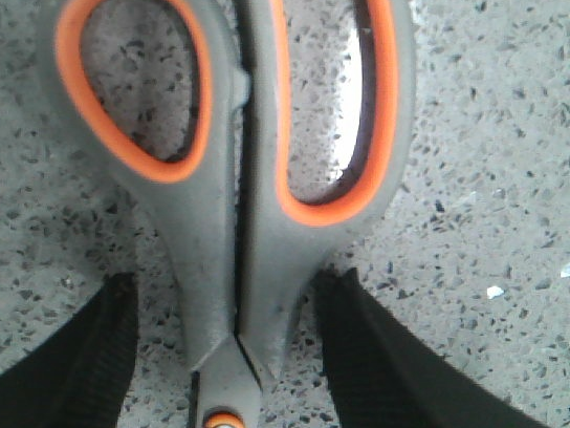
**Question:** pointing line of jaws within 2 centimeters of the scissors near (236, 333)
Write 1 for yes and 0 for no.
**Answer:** 1

